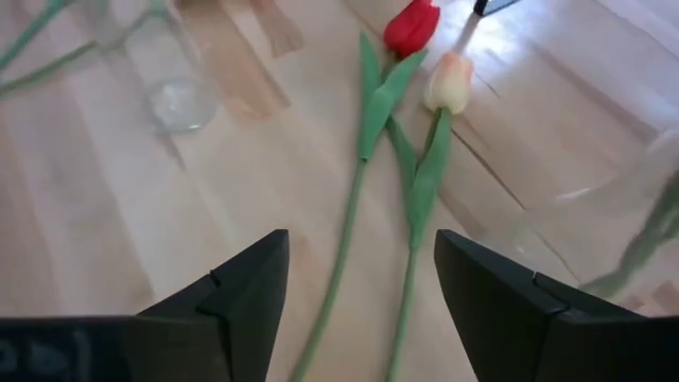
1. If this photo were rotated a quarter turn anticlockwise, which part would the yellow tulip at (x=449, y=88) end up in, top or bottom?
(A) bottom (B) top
B
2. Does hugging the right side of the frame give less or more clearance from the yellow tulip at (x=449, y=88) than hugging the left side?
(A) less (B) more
A
